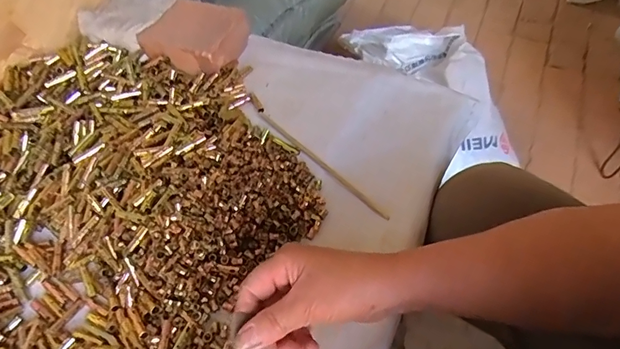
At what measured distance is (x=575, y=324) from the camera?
1.099ft

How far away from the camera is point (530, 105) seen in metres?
1.441

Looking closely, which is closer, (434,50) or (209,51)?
(209,51)

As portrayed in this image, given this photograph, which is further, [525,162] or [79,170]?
[525,162]

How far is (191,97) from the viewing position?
1.833ft

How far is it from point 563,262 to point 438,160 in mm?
213

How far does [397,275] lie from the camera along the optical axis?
1.027 ft

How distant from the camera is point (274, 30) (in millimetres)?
1057

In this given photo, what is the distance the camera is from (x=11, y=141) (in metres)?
0.515

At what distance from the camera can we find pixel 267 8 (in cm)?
103.6

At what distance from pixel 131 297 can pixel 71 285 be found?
3.24 inches

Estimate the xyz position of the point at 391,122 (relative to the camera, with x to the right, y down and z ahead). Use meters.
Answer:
(0.101, -0.065, 0.526)

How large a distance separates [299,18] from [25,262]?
0.876 meters

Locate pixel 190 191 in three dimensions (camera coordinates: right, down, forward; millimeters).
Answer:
(-126, 18, 447)

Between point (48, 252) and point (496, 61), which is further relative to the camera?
point (496, 61)

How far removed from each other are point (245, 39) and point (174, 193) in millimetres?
293

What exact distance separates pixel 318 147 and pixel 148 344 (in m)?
0.276

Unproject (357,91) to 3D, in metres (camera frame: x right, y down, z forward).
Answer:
(0.062, -0.108, 0.550)

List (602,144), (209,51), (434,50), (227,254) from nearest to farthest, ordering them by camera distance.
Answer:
(227,254) < (209,51) < (434,50) < (602,144)

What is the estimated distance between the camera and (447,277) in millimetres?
312

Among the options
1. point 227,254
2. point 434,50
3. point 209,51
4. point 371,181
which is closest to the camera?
point 227,254

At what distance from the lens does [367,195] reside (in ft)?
1.561

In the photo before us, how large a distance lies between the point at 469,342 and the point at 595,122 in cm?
115.9
